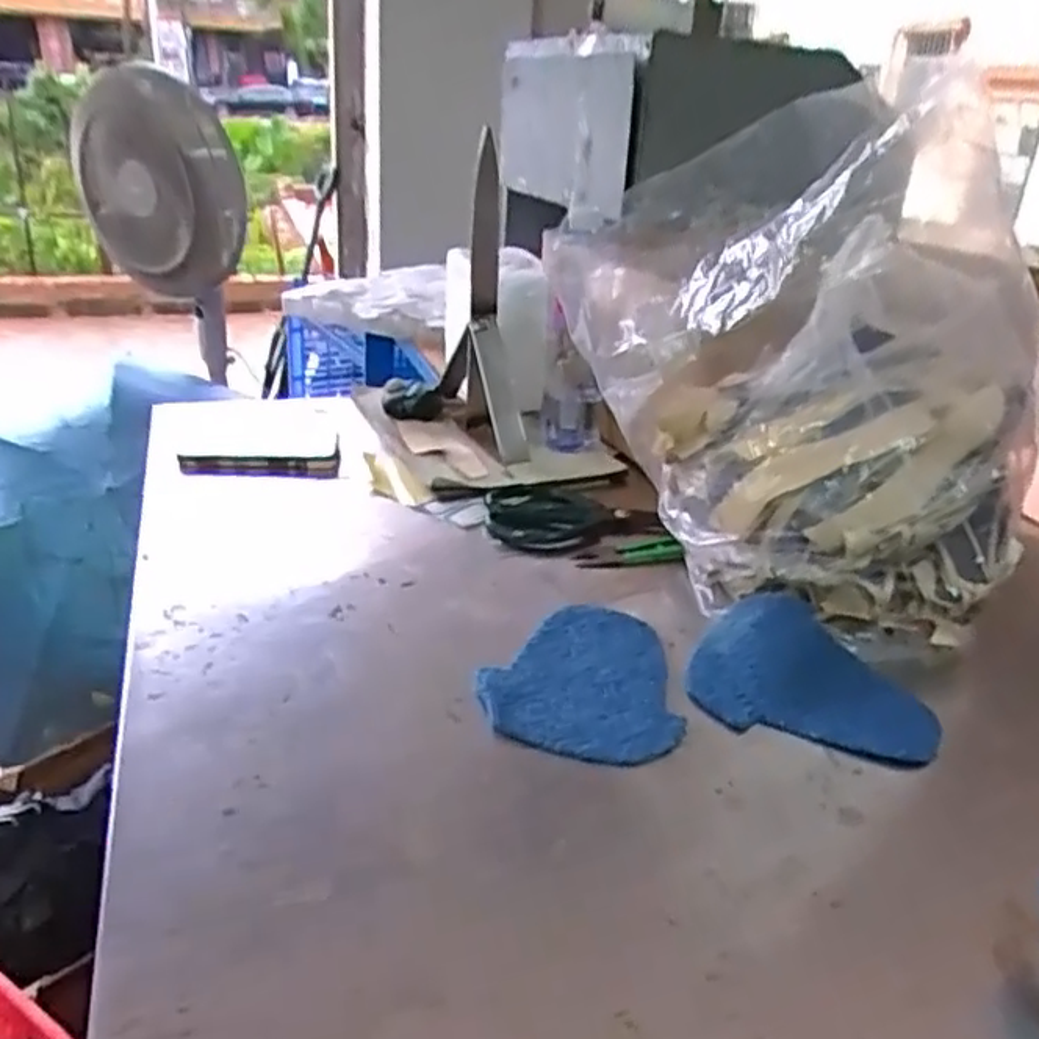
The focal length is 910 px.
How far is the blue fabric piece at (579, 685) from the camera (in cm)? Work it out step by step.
Endpoints: (475, 685), (667, 685)
Actual size ~ 12.4 cm
Size in pixels = 667 - 475 = 192 px
Distance = focal length * actual size / size in pixels = 910 * 12.4 / 192 = 58.8 cm
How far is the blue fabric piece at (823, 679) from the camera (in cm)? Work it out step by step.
Endpoints: (736, 602), (928, 765)
Actual size ~ 16.3 cm
Size in pixels = sqrt((928 - 736)**2 + (765 - 602)**2) = 252 px
Distance = focal length * actual size / size in pixels = 910 * 16.3 / 252 = 58.9 cm
